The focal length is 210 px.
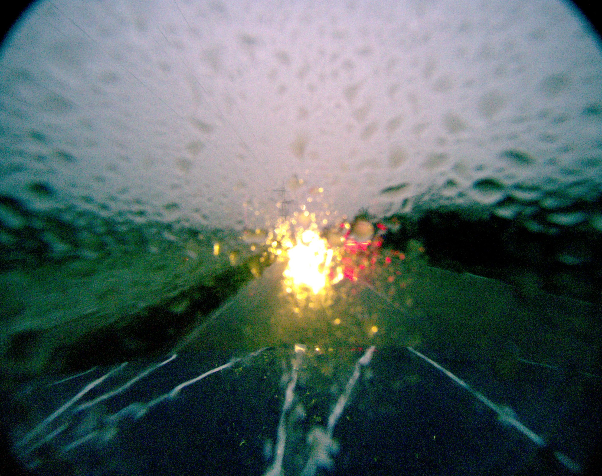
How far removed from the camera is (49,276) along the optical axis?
2832cm

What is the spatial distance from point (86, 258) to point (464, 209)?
71.9 metres

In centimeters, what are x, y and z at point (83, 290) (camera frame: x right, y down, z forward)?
(-2072, 473, 2000)

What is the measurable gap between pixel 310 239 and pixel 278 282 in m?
13.8

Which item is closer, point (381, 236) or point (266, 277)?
point (266, 277)

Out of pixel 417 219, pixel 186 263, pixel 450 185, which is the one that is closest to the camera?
pixel 450 185

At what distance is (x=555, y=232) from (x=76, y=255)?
286ft

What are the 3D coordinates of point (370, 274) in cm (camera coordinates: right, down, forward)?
(296, 149, 912)

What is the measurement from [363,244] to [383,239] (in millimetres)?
17279

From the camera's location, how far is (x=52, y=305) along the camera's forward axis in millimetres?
15704

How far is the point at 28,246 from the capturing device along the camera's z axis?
43.9 meters

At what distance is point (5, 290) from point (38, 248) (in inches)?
1441

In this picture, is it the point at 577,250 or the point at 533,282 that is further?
the point at 577,250

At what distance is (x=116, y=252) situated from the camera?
212ft

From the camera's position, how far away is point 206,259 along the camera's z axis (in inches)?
1786

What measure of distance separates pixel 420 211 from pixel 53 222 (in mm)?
74295

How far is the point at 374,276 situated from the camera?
28.5ft

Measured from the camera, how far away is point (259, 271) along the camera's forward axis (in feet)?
36.2

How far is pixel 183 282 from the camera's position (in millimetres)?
21980

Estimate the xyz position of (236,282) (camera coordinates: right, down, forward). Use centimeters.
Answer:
(-261, 168, 837)

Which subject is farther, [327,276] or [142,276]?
[142,276]

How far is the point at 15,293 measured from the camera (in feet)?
63.2

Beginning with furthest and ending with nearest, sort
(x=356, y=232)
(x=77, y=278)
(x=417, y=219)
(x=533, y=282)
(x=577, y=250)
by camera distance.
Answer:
(x=356, y=232) > (x=77, y=278) > (x=417, y=219) > (x=577, y=250) > (x=533, y=282)
